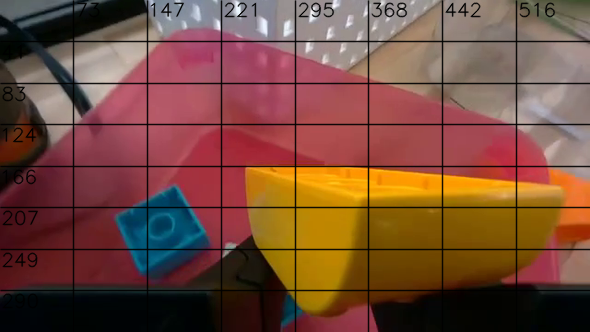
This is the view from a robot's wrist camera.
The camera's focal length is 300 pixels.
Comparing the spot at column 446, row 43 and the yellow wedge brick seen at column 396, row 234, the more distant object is the spot at column 446, row 43.
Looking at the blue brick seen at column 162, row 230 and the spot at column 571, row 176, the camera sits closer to the blue brick seen at column 162, row 230.
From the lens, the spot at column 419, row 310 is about 6 cm away.
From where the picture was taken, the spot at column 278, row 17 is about 14 cm away.
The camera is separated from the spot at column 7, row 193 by 10 cm.
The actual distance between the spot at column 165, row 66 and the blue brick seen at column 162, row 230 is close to 8 cm.
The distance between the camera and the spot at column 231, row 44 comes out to 16 cm.
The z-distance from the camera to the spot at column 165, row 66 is 15 cm.
